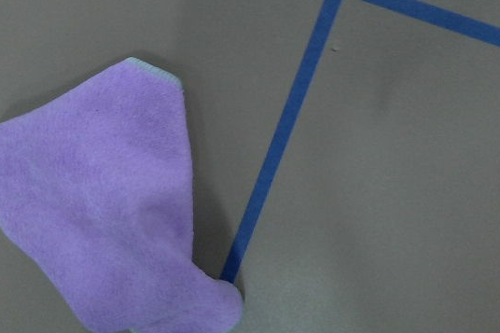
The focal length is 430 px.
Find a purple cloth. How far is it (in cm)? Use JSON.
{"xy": [85, 175], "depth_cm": 26.6}
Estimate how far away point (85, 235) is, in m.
0.278
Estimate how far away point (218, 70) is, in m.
0.275
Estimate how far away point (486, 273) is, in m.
0.269
